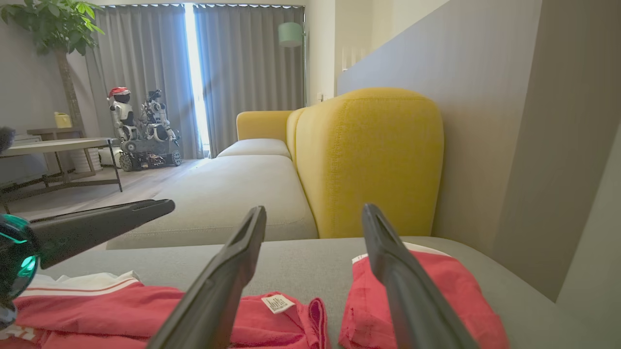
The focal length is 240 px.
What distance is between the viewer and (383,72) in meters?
0.983

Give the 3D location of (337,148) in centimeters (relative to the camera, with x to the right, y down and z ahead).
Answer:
(6.4, -11.0, 56.7)

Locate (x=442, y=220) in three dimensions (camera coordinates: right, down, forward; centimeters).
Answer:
(35.1, 7.1, 63.4)

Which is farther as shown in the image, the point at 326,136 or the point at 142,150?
the point at 142,150

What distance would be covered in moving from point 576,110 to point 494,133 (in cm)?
13.4

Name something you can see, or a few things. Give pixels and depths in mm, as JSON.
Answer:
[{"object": "garment", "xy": [282, 315], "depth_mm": 254}, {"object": "table", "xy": [54, 145], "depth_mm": 1563}]

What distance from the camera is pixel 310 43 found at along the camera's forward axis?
287.6 centimetres

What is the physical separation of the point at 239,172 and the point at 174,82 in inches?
123.45

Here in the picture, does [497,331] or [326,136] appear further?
[326,136]

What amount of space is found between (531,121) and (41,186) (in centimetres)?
349.0

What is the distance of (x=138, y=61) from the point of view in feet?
10.553

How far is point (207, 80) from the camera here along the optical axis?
3.379m

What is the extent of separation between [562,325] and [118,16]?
15.534ft

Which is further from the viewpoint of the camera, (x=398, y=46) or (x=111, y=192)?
(x=111, y=192)

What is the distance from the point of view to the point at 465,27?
0.528 m

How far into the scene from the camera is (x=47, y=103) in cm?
252.1

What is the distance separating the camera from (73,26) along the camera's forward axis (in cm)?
238.6

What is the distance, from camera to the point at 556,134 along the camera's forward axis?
42.1 centimetres
